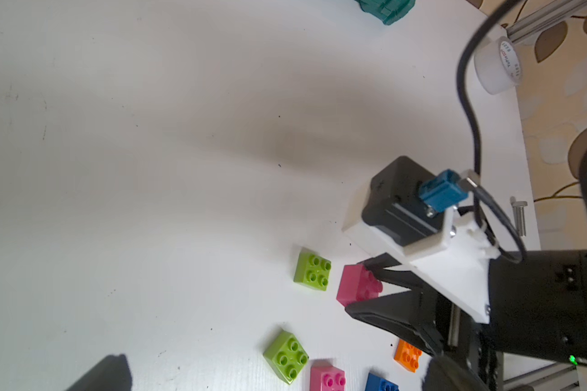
Operator: Which of left or right would make the claim 'the pink brick near x=328, y=377 isn't on the gripper's ___' a lie, judging by the camera view? Answer in JSON.
Robot: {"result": "right"}
Operator: From the camera's view, which side of the gripper is the small orange brick near x=412, y=364 not on, left or right? Answer in JSON.
Robot: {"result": "left"}
